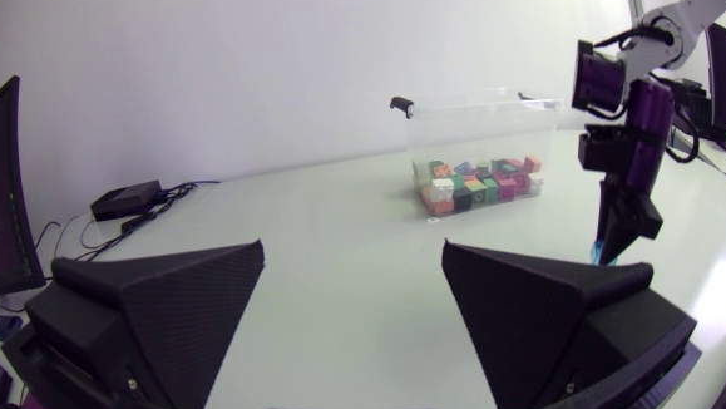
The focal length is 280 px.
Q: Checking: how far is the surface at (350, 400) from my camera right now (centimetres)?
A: About 20.2 cm from the camera.
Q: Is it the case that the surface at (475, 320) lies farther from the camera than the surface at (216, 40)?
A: no
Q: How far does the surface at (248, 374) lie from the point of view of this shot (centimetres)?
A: That's 22.8 cm.
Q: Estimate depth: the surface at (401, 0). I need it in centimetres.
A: Somewhere near 60.9 cm.
